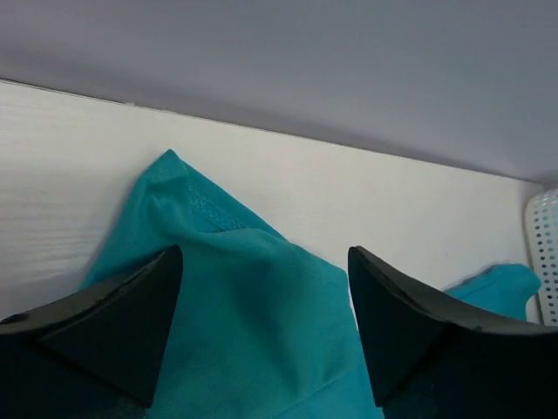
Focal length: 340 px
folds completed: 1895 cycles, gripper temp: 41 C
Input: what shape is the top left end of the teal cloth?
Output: a pointed corner
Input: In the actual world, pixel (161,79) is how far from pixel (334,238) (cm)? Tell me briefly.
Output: The distance of pixel (161,79) from pixel (334,238) is about 13.9 centimeters.
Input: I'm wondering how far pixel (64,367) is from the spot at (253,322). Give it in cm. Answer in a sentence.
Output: The actual distance between the spot at (253,322) and pixel (64,367) is close to 9.9 centimeters.
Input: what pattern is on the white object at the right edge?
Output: small holes or dots
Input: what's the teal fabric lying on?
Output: a white surface
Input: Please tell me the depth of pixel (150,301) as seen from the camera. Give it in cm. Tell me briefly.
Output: The distance from the camera to pixel (150,301) is 11.1 centimeters.
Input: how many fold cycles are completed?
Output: 1895 cycles
